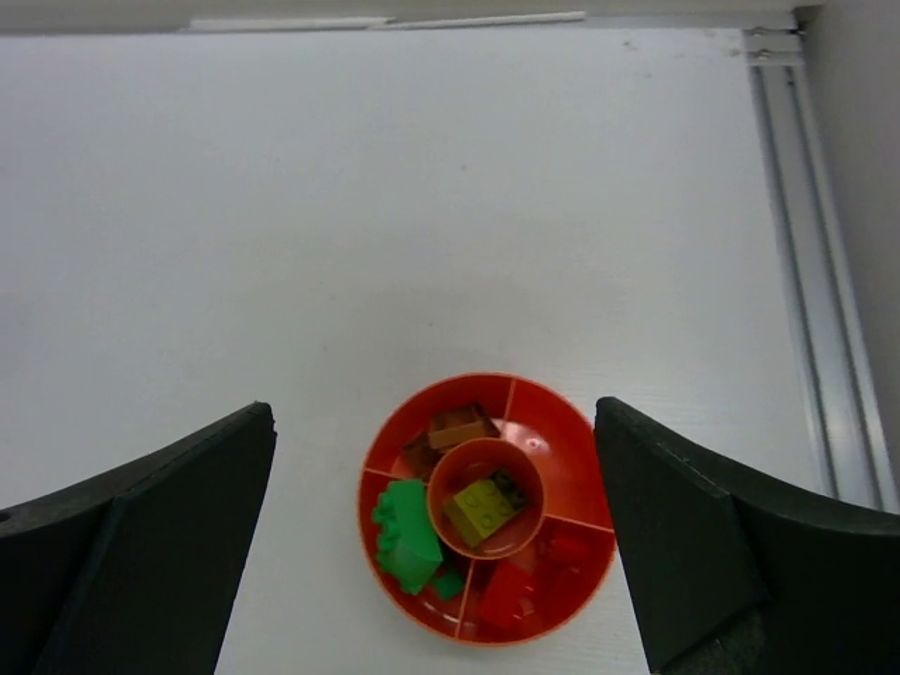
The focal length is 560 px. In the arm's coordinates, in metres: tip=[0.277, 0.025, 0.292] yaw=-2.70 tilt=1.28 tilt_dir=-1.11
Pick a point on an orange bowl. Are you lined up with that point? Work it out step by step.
Orange bowl: pixel (557, 542)
Where the gripper would land, going straight down: (470, 507)
Gap right in the picture ≈ 0.051 m
Gap up in the picture ≈ -0.020 m
Picture right, in the arm's axes = (cos(yaw), sin(yaw)) = (cos(-2.70), sin(-2.70)) = (-0.904, -0.427)
Picture up, in the arm's axes = (-sin(yaw), cos(yaw)) = (0.427, -0.904)
Move = gap right · picture right + gap up · picture up = 0.051 · (-0.904, -0.427) + (-0.020) · (0.427, -0.904) = (-0.055, -0.004) m
Target = tip + move = (0.277, 0.025) + (-0.055, -0.004) = (0.222, 0.021) m
Distance to move = √((-0.055)² + (-0.004)²) = 0.055 m
Lined up (within 0.02 m)? 0.055 ≥ 0.02, so no
